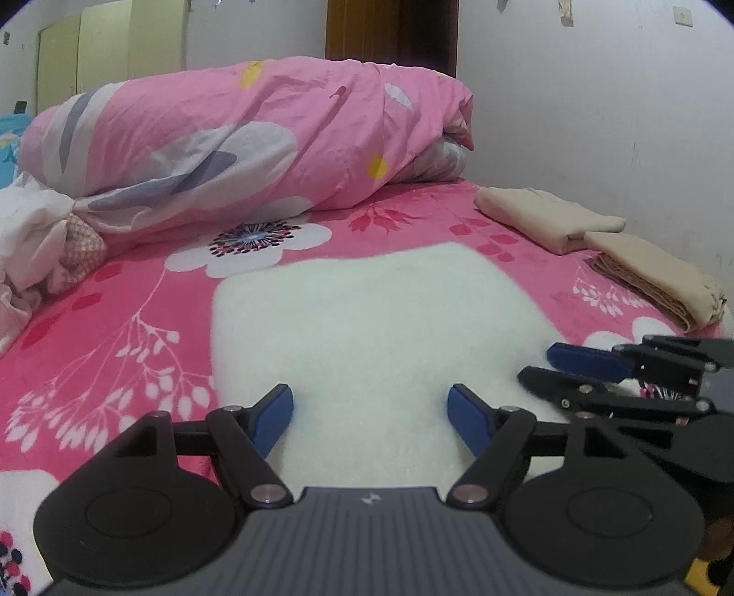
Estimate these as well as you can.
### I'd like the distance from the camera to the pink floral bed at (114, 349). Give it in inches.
Roughly 10.0 in from the viewpoint.

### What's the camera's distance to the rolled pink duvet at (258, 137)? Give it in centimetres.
Roughly 44.2 cm.

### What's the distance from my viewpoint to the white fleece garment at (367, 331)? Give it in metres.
Depth: 0.190 m.

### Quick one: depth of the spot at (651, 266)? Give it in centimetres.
Approximately 36.5 cm.

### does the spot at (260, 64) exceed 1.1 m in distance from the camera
no

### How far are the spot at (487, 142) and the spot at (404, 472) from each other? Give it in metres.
Around 1.981 m.

